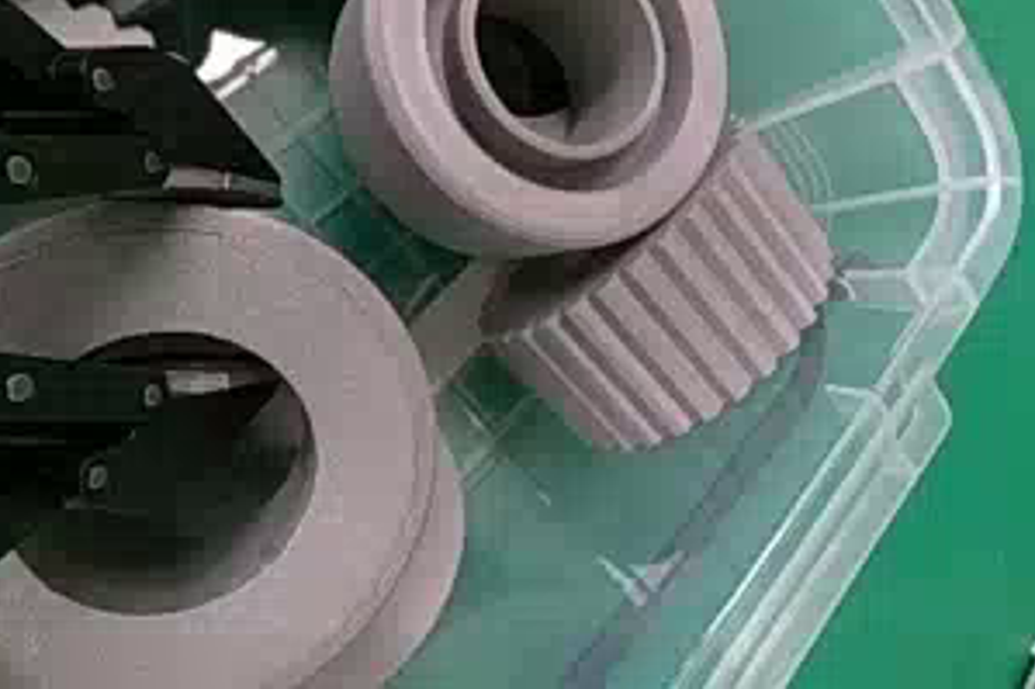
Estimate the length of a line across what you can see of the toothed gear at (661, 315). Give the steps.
Physical span ≈ 9.8 cm
Edge pixels: (537, 389), (816, 223)
Apparent span = √((816 - 537)² + (389 - 223)²) = 325 px
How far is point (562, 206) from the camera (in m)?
0.18
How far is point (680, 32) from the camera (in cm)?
20.0
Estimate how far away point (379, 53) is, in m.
0.16
